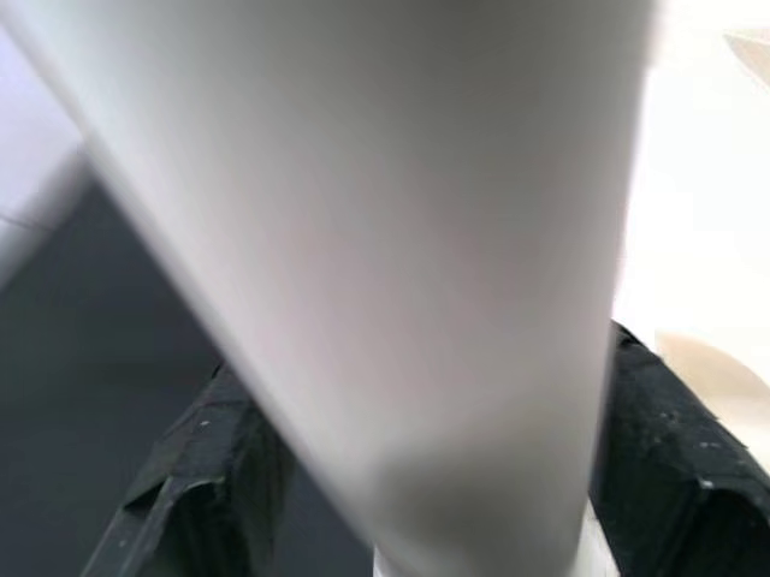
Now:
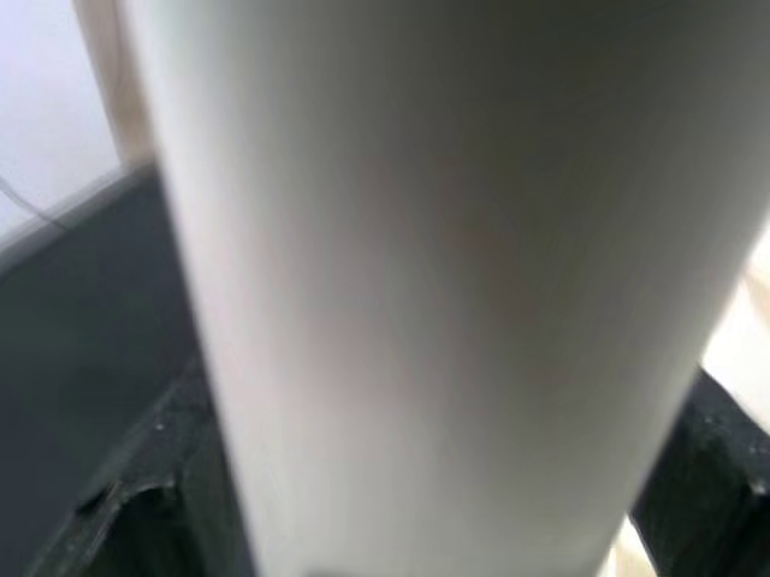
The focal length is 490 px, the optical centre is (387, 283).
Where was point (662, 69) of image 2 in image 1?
out of view
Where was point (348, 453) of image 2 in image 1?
out of view
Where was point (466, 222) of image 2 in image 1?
out of view
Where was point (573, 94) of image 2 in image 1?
out of view
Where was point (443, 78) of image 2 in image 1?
out of view
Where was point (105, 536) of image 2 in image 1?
on the gripper
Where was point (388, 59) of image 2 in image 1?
out of view
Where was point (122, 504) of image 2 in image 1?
on the gripper
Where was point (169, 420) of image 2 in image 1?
on the gripper
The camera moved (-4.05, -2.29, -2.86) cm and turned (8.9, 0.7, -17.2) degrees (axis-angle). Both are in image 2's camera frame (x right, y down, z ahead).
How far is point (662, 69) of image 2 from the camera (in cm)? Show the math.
Same point in image 1: out of view, so can't triangulate
Depth by eye ≈ 4.3 cm
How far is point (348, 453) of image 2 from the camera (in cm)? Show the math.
Same point in image 1: out of view, so can't triangulate
Depth by eye ≈ 5.9 cm
